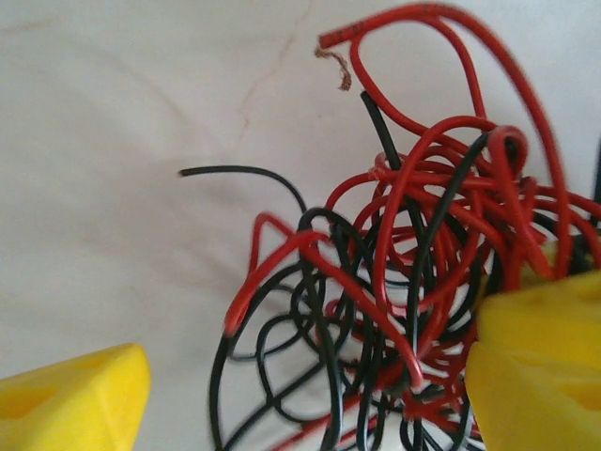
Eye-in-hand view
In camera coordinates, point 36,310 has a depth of 0.153 m.
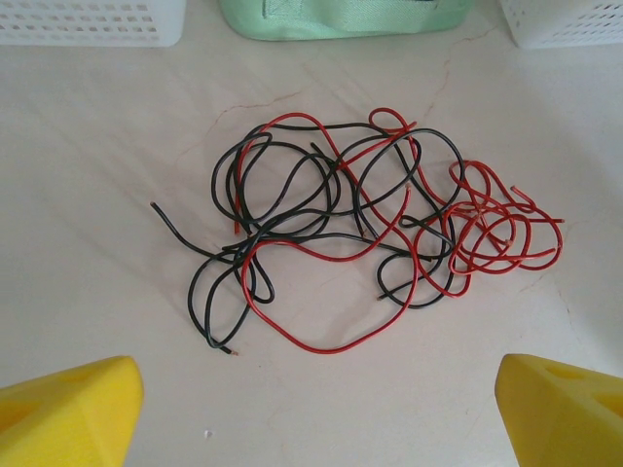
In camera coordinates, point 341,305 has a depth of 0.290 m.
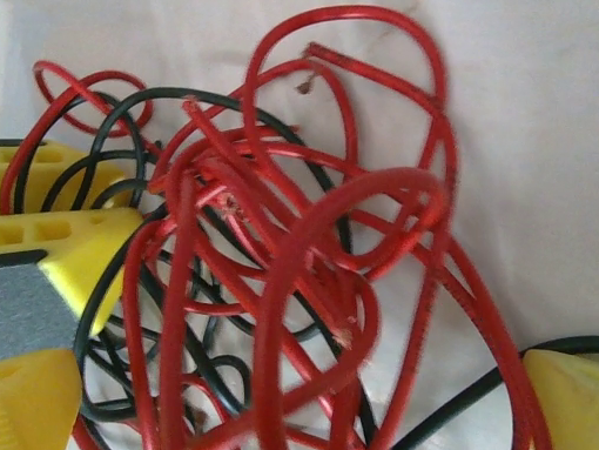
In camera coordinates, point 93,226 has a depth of 0.144 m.
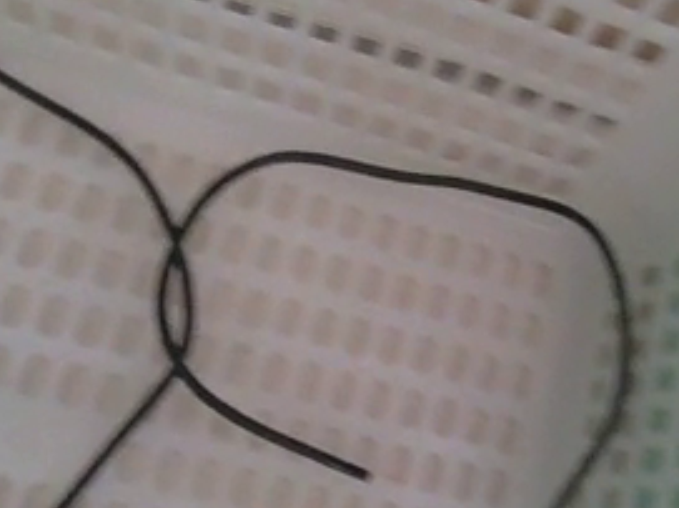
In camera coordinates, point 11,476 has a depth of 0.248 m.
